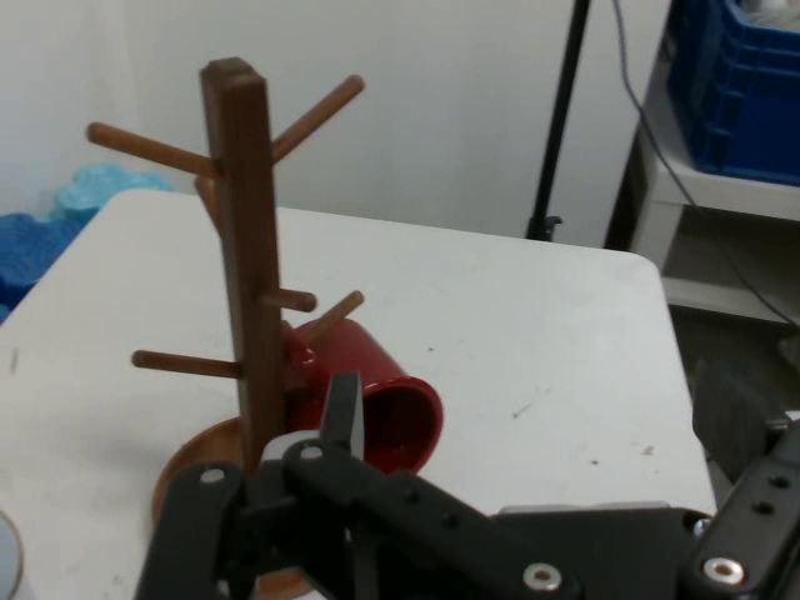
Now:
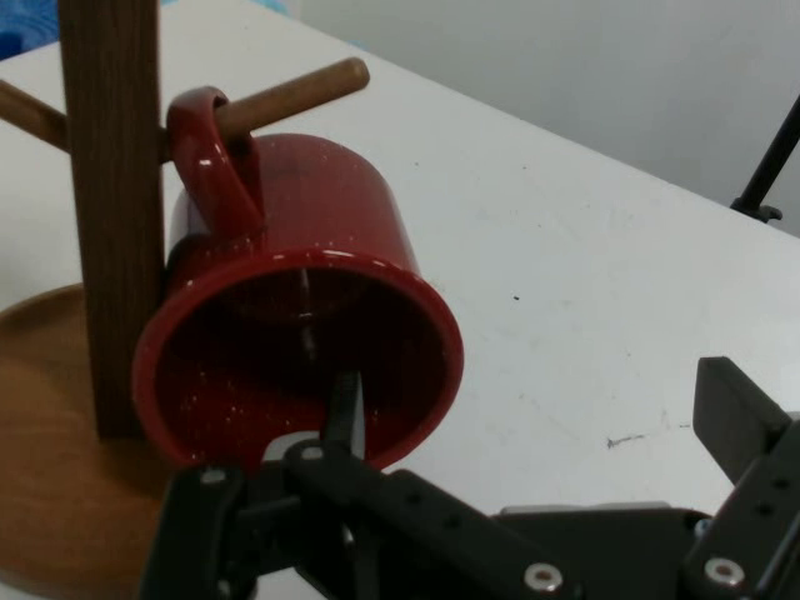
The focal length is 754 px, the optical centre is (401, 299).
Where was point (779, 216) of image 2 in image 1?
[560, 221]
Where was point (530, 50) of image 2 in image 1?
[348, 138]
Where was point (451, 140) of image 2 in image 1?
[344, 252]
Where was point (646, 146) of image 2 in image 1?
[456, 184]
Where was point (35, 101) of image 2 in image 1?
[222, 362]
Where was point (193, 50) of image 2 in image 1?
[141, 246]
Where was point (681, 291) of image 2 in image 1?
[520, 308]
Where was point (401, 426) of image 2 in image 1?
[416, 449]
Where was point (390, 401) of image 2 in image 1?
[403, 439]
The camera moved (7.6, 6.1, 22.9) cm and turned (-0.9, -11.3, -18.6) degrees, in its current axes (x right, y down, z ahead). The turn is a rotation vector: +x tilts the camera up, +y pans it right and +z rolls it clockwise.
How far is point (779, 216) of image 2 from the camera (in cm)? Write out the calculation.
Match in image 1: (560, 221)
Lens distortion: small
Corrected for the turn = (560, 221) rotated by (0.9, 11.3, 18.6) degrees = (742, 287)
Parallax in y = 287 - 216 = 71 px
Pixels from centre = 287 - 299 = -12 px
Depth = (focal length * move down - pixels from centre * move ahead) / parallax = (754 * 6.1 - (-12) * 22.9) / 71 = (4599.4 - (-274.8)) / 71 = 4874.2 / 71 = 68.7 cm
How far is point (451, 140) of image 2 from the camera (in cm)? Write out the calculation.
Match in image 1: (344, 252)
Lens distortion: small
Corrected for the turn = (344, 252) rotated by (0.9, 11.3, 18.6) degrees = (511, 248)
Parallax in y = 248 - 140 = 108 px
Pixels from centre = 248 - 299 = -51 px
Depth = (focal length * move down - pixels from centre * move ahead) / parallax = (754 * 6.1 - (-51) * 22.9) / 108 = (4599.4 - (-1167.9)) / 108 = 5767.3 / 108 = 53.4 cm
